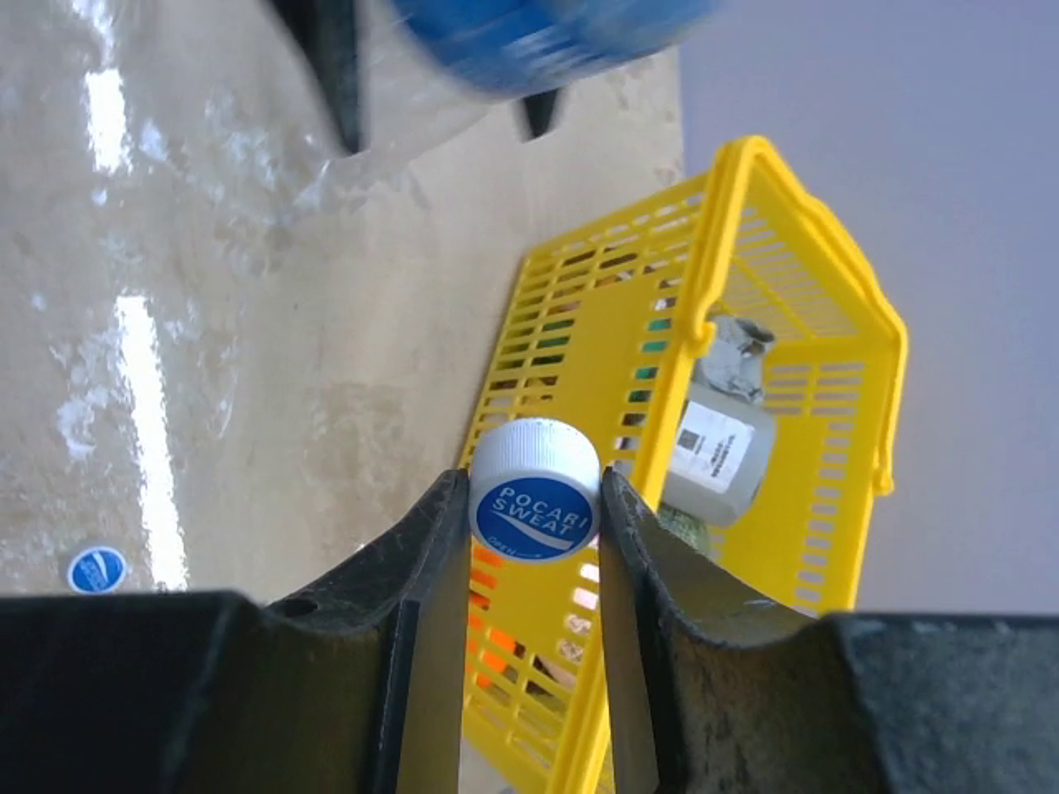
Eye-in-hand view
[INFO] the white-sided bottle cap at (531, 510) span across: 27 millimetres
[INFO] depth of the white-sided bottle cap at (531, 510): 135 millimetres
